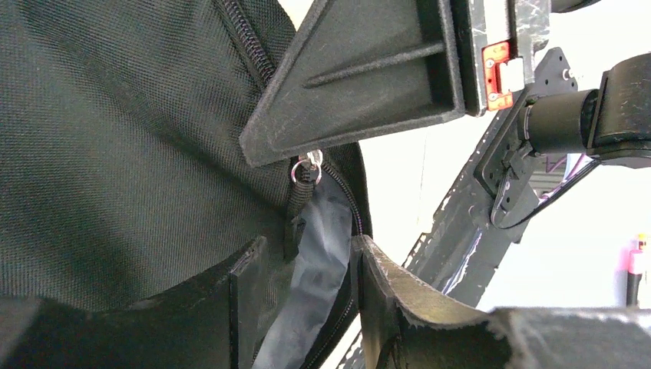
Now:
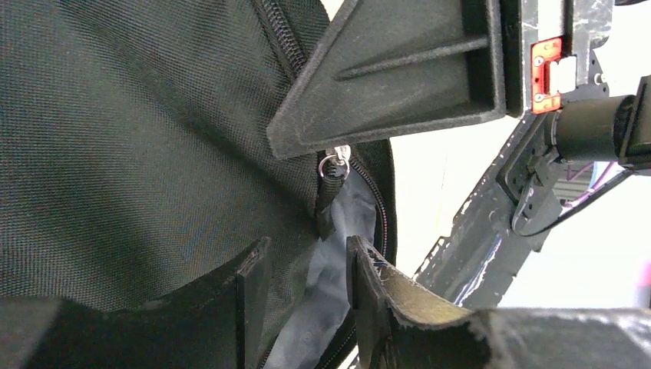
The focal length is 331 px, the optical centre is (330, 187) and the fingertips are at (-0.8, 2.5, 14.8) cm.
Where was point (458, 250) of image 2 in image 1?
[440, 245]
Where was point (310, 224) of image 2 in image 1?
[288, 227]
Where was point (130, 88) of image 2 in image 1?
[103, 102]
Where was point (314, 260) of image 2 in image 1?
[296, 261]
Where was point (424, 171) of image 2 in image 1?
[402, 171]
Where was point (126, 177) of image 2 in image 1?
[103, 190]
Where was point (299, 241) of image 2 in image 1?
[278, 245]
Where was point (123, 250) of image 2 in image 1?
[104, 261]
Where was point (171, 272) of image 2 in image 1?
[155, 282]
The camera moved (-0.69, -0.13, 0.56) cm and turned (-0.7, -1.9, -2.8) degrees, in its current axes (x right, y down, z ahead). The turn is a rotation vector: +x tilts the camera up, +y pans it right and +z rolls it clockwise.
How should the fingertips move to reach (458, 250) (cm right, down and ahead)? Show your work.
In image 1: (440, 245)
Lens distortion: small
Corrected for the turn = (440, 245) rotated by (0.7, 1.9, 2.8) degrees = (449, 247)
Parallax in x = 449 − 458 = -9 px, too small to triangulate
Depth by eye ≈ 31.4 cm
Right of the camera = (x − centre x) × depth / focal length = (458 − 330) × 31.4 / 331 = 12.1 cm
Down from the camera = (y − centre y) × depth / focal length = (250 − 187) × 31.4 / 331 = 6.0 cm
Offset = (right, down, depth) − fingertips = (12.1, 6.0, 31.4) − (-0.8, 2.5, 14.8) = (12.9, 3.5, 16.6) cm
Would the fingertips close on that exact spot? no
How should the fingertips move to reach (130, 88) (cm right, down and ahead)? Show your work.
In image 1: (103, 102)
Lens distortion: small
Corrected for the turn = (103, 102) rotated by (0.7, 1.9, 2.8) degrees = (122, 89)
Parallax in x = 122 − 130 = -8 px, too small to triangulate
Depth by eye ≈ 13.4 cm
Right of the camera = (x − centre x) × depth / focal length = (130 − 330) × 13.4 / 331 = -8.1 cm
Down from the camera = (y − centre y) × depth / focal length = (88 − 187) × 13.4 / 331 = -4.0 cm
Offset = (right, down, depth) − fingertips = (-8.1, -4.0, 13.4) − (-0.8, 2.5, 14.8) = (-7.3, -6.5, -1.4) cm
Would the fingertips close on that exact spot? no
